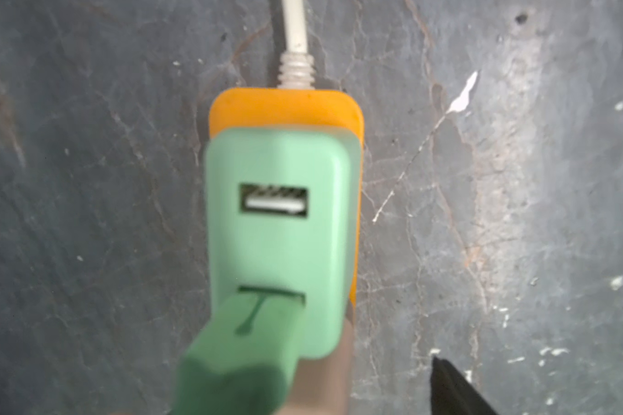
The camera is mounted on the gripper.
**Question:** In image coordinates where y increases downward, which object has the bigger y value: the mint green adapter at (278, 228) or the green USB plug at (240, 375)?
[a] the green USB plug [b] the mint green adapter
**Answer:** a

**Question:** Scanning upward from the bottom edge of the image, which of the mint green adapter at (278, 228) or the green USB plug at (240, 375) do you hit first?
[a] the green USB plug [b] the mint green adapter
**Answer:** a

